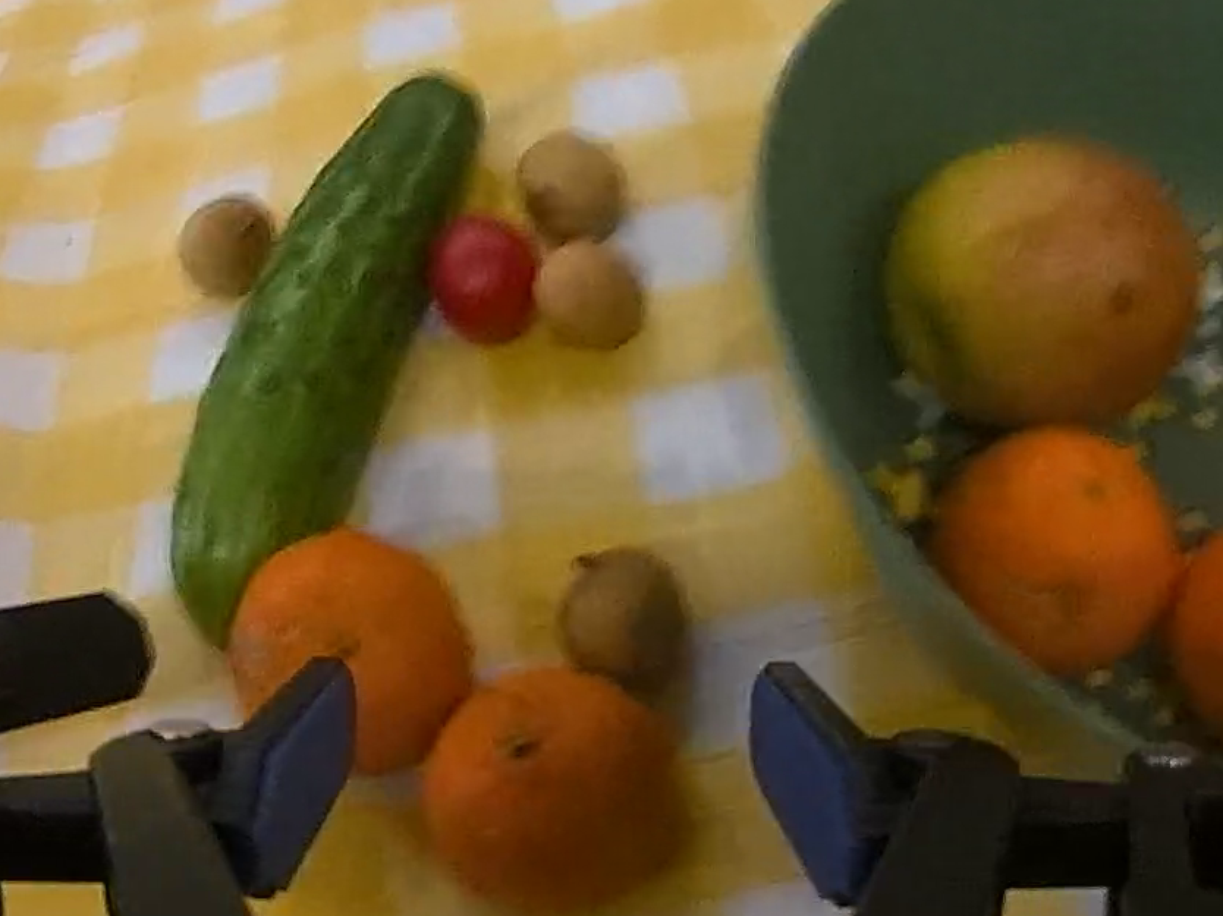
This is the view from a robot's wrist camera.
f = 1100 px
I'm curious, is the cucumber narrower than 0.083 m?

Yes

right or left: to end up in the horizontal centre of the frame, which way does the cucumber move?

Right

